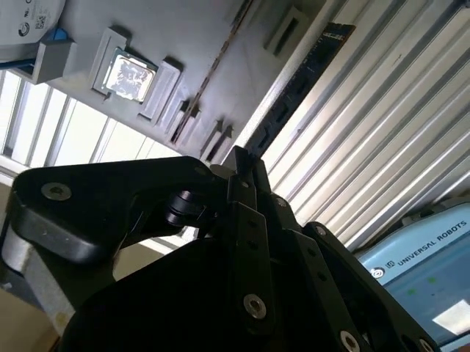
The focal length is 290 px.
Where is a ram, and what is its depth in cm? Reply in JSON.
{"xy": [301, 81], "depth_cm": 13.5}
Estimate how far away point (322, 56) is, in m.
0.131
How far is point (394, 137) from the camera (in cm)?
28.3
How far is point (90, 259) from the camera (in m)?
0.067
